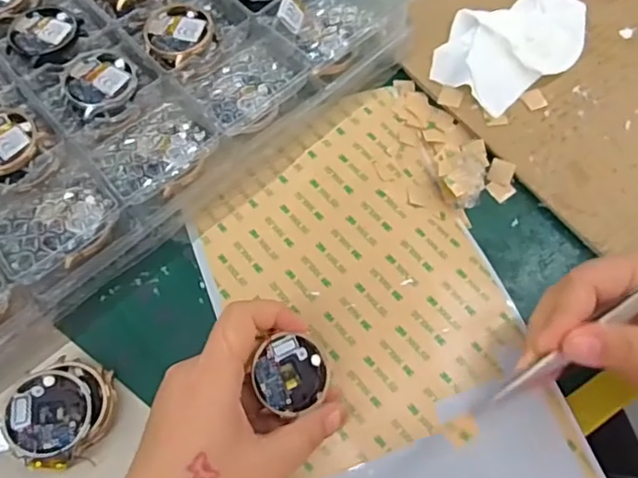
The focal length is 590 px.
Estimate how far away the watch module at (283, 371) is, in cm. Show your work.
Edge pixels: (287, 332), (287, 421)
True size ~ 4.8 cm
Size in the image = 421 - 332 = 89 px
Distance from the camera = focal length * true size / size in the image = 590 * 4.8 / 89 = 31.8 cm
